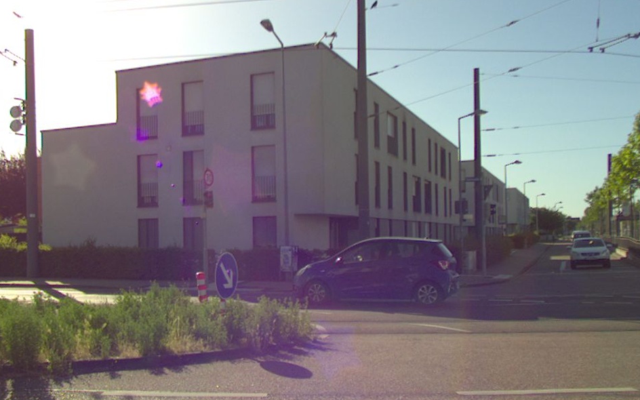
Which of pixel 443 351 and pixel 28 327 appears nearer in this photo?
pixel 28 327

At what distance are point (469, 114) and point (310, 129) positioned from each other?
894cm

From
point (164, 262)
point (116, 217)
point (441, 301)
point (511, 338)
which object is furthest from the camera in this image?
point (116, 217)

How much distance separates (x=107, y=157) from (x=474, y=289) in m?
20.3

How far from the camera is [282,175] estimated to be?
24131mm

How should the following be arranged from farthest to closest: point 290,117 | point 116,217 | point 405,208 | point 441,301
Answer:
point 405,208 > point 116,217 > point 290,117 > point 441,301

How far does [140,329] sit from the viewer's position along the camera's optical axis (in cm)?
744

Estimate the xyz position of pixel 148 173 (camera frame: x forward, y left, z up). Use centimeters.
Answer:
(2936, 763, 115)

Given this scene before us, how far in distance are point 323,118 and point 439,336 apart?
17.7m

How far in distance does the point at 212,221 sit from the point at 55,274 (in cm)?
684

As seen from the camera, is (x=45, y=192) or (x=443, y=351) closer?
(x=443, y=351)

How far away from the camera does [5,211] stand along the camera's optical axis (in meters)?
35.0

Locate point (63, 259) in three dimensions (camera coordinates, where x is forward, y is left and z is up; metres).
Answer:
(25.73, 10.22, -2.29)

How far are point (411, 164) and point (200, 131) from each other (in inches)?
714

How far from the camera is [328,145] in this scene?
28.2m

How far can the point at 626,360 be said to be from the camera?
8.03m

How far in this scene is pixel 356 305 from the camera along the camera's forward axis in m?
14.9

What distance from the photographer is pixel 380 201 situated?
36139 mm

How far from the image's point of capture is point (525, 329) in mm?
11652

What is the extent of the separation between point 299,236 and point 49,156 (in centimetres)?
1259

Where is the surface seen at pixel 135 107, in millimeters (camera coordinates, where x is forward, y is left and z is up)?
(29593, 8249, 4053)

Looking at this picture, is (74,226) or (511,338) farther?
(74,226)

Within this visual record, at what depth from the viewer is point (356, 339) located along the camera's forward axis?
10153 millimetres
